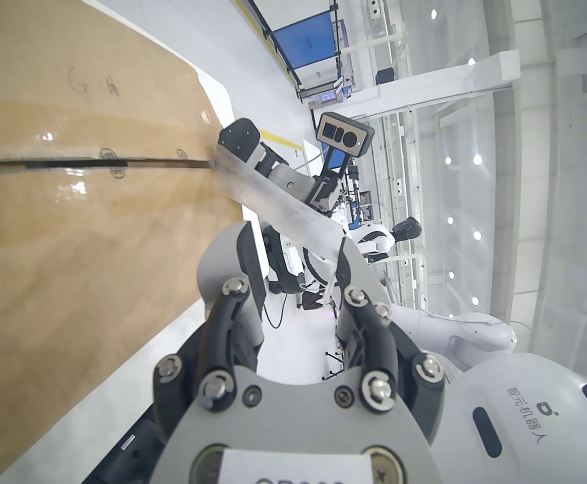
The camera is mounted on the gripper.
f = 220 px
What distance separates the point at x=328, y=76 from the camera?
Roughly 466.0 cm.
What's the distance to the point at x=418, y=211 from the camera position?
Roughly 584.8 cm.
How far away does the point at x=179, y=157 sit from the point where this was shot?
The depth is 18.1 cm.
